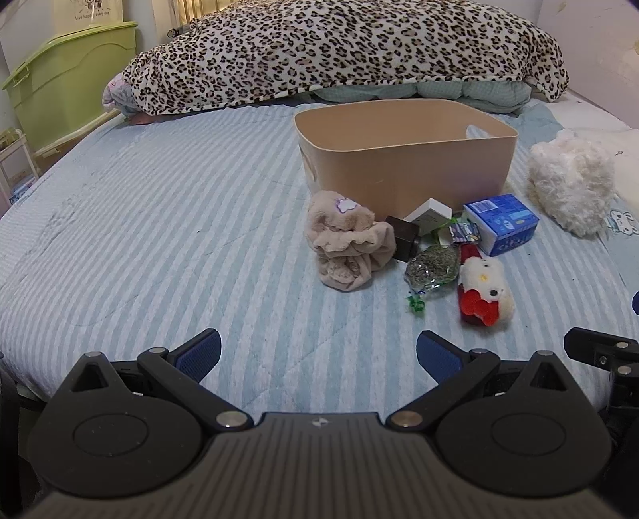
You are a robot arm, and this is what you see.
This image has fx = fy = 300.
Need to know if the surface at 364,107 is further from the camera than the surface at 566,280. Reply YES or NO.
YES.
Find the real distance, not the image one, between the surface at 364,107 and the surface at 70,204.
0.661 m.
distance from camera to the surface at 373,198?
0.328 m.
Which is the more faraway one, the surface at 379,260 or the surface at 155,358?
The surface at 379,260.
